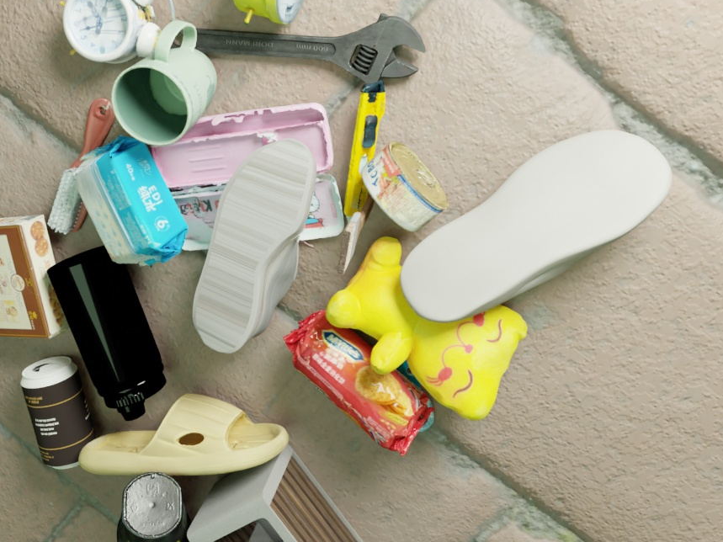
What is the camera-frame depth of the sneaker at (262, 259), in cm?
81.8
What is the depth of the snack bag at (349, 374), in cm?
84.3
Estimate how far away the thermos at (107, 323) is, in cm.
91.3
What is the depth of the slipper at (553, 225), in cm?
75.2
